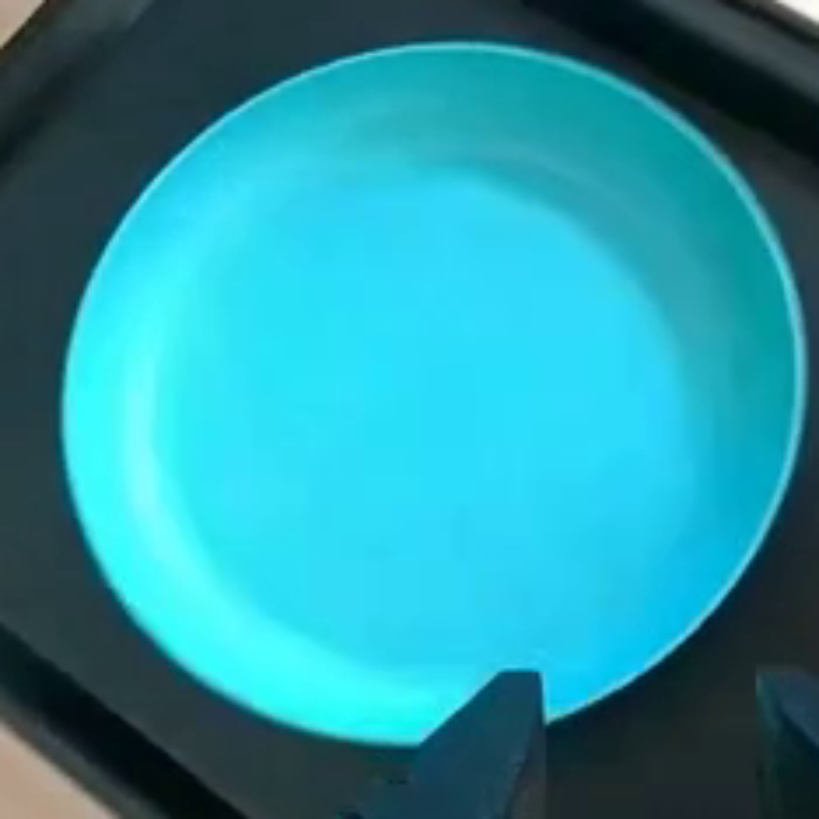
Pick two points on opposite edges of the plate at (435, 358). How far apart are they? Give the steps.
Physical size: about 25.3 cm
Opposite edges: (67, 460), (800, 321)
Size in the image = sqrt((800 - 67)^2 + (460 - 321)^2) = 746 px
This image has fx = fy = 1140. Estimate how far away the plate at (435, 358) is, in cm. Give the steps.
Depth = focal length * physical size / size in the image = 1140 * 25.3 / 746 = 38.7 cm
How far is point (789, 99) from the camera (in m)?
0.423
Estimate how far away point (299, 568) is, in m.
0.399
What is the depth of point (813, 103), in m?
0.420
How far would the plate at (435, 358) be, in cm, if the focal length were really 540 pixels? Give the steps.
Depth = focal length * physical size / size in the image = 540 * 25.3 / 746 = 18.3 cm
